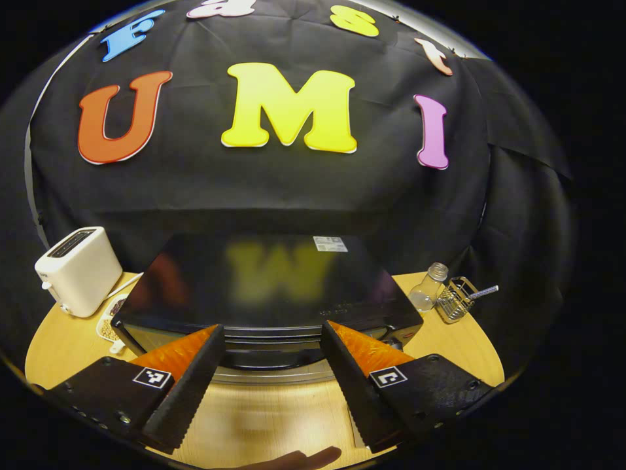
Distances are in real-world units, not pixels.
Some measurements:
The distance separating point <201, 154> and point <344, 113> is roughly 35.0 cm.
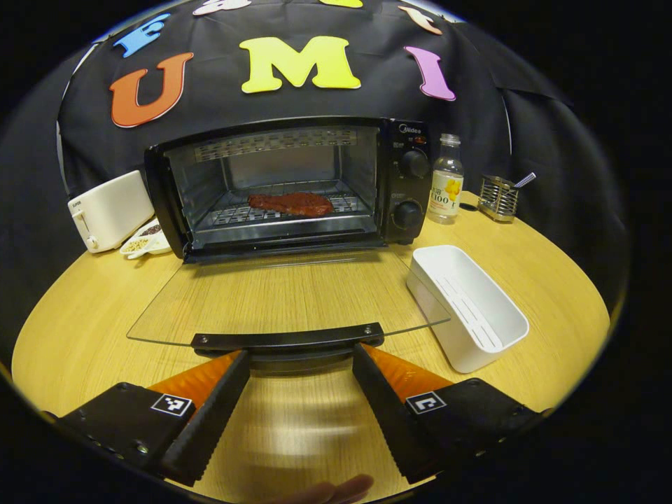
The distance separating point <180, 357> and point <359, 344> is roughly 15.8 cm.
